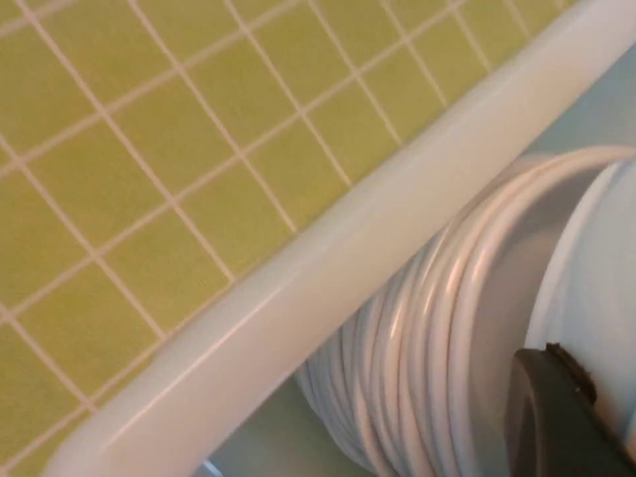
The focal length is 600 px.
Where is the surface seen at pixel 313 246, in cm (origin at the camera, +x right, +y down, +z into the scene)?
(-0.1, 0.2, 14.3)

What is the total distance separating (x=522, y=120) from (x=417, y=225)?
0.050 metres

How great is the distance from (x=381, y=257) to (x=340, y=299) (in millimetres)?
16

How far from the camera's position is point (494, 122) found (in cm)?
16.9

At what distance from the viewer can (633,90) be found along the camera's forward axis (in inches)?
14.77

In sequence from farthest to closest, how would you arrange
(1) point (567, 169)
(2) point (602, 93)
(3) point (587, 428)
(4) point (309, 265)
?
(2) point (602, 93)
(1) point (567, 169)
(4) point (309, 265)
(3) point (587, 428)

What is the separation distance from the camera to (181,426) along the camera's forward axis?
125 millimetres

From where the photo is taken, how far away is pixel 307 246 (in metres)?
0.145

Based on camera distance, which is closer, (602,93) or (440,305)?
(440,305)

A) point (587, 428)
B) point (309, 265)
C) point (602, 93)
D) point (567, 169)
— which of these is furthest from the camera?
point (602, 93)

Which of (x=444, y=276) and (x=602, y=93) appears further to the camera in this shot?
(x=602, y=93)

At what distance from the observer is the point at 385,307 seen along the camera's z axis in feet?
0.576

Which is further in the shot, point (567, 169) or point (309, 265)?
point (567, 169)

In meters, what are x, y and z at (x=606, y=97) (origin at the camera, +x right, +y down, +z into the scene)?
(0.179, -0.088, 0.366)

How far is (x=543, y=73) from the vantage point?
17.8 cm

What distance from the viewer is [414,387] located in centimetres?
16.9

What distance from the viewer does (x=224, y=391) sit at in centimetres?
12.9

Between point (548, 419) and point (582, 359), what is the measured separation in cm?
2.1

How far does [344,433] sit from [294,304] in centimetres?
8.9

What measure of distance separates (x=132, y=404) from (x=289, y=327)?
0.119 feet

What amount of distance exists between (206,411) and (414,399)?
0.068 m

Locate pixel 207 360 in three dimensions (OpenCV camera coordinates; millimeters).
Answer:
(-23, 26, 128)

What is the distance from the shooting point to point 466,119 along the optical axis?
165 mm
